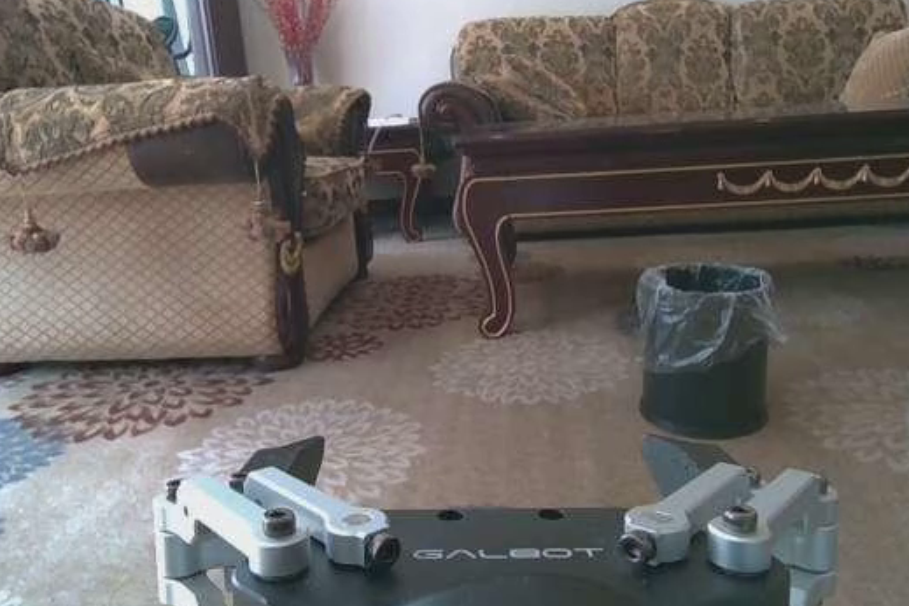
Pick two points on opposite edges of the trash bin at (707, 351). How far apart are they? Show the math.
Physical span: about 19.6 cm
Opposite edges: (646, 354), (766, 349)
Span in pixels = sqrt((766 - 646)^2 + (354 - 349)^2) = 120 px
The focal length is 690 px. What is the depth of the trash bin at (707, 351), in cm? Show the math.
Distance from the camera = focal length * physical span / span in pixels = 690 * 19.6 / 120 = 112.7 cm
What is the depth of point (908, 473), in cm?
104.3
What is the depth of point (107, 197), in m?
1.52
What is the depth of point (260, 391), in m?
1.52
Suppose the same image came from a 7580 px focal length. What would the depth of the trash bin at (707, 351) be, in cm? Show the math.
Distance from the camera = focal length * physical span / span in pixels = 7580 * 19.6 / 120 = 1238.1 cm
